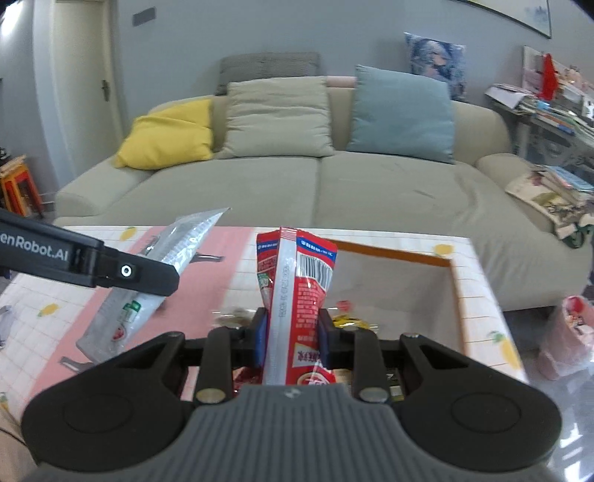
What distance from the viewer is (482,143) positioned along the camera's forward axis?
3.413 feet

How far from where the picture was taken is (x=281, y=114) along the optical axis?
1023mm

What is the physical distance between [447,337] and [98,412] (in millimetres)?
340

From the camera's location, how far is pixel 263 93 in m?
1.036

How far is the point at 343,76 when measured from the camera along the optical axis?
1149 mm

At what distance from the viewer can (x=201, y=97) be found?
1.211 metres

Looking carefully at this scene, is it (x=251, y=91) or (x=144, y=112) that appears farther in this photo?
(x=144, y=112)

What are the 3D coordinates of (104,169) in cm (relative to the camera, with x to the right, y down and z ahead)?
(-80.1, -33.9, 94.6)

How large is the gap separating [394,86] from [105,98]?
9.570 ft

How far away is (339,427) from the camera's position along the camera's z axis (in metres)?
0.045

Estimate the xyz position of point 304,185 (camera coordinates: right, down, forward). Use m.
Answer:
(0.032, -0.192, 0.825)

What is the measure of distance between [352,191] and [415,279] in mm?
448

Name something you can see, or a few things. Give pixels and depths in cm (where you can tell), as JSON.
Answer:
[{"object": "orange-rimmed box", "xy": [394, 254], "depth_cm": 35.8}, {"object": "pink bag", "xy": [568, 333]}, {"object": "red snack packet", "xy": [297, 289], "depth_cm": 14.1}, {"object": "beige sofa", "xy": [297, 185], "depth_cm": 82.3}]

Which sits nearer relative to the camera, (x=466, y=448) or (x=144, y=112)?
(x=466, y=448)

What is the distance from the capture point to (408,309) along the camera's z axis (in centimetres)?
40.3

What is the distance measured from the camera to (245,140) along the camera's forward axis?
1008 millimetres

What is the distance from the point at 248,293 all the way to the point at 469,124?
1256mm

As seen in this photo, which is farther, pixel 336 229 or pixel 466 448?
pixel 336 229
